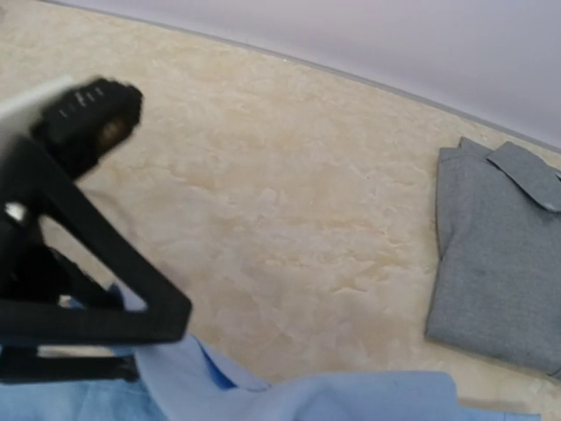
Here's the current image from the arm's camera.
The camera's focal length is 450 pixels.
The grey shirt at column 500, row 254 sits 330 millimeters from the camera.
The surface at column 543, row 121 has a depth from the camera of 488 millimeters.
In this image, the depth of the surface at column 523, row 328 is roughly 297 millimeters.
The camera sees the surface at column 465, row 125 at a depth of 474 millimeters.
